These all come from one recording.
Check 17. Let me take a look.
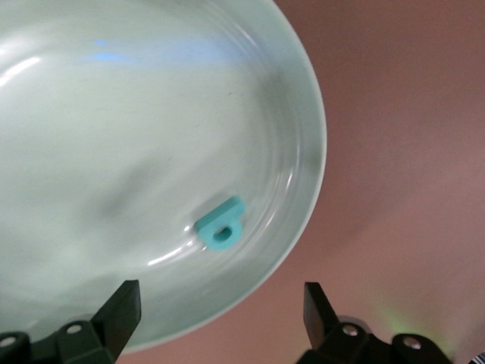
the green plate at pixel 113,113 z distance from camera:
13.0 centimeters.
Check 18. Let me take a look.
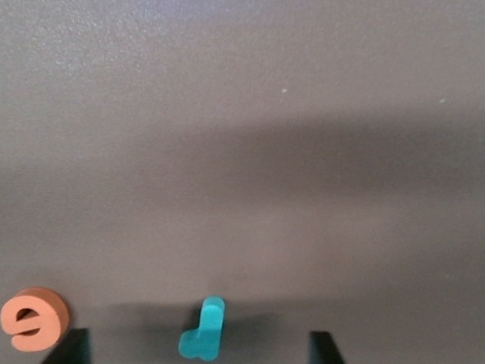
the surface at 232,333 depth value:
17.3 centimeters.
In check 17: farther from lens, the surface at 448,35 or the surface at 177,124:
The surface at 448,35.
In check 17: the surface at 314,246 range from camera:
22.7 centimeters.
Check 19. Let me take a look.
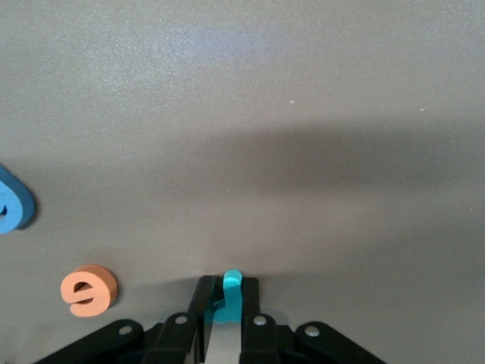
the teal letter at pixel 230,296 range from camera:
15.2 centimeters.
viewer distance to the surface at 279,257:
15.3 centimeters.
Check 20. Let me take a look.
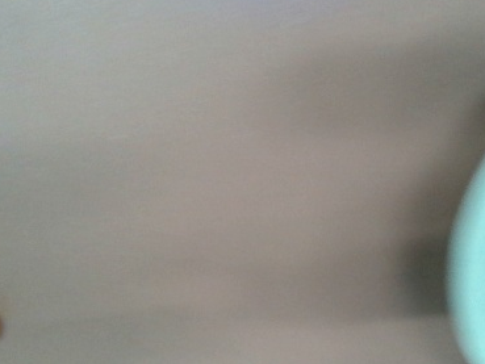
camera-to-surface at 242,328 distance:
25.6 centimeters.
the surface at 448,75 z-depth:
20.4 centimeters.
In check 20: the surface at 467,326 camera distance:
22.1 centimeters.
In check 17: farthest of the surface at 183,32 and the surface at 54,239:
The surface at 54,239.
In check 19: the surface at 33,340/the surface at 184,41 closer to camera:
The surface at 184,41.
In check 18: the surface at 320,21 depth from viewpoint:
14.5 centimeters.
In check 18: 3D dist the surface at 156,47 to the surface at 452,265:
13.9 centimeters.
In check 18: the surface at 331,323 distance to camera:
17.1 centimeters.
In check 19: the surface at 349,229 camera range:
14.7 centimeters.
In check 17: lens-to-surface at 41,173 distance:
13.1 centimeters.
